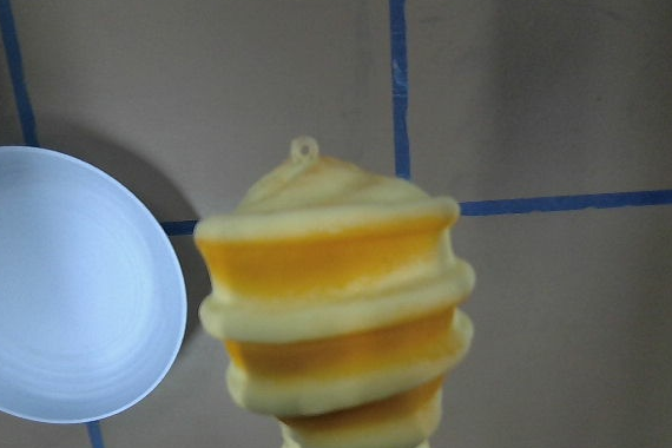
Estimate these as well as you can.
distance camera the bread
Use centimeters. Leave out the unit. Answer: 9.9
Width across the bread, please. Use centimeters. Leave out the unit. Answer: 5.5
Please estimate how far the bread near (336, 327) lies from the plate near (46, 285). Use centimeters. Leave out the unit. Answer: 35.2
